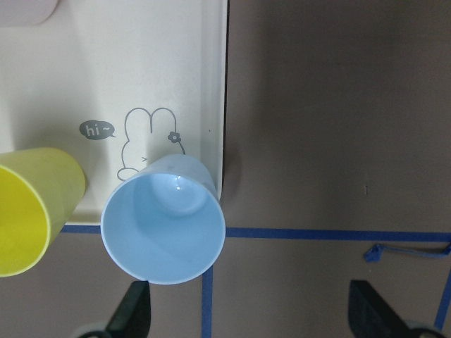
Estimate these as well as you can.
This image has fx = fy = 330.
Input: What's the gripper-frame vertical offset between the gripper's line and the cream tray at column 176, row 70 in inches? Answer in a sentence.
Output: Offset is 5 in up.
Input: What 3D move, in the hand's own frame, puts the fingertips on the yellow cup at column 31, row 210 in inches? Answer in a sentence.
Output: The move is 7 in left, 1 in up and 4 in forward.
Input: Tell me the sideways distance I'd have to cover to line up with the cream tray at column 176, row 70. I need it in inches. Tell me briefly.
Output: 2 in left.
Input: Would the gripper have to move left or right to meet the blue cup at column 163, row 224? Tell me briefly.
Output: My answer: left.
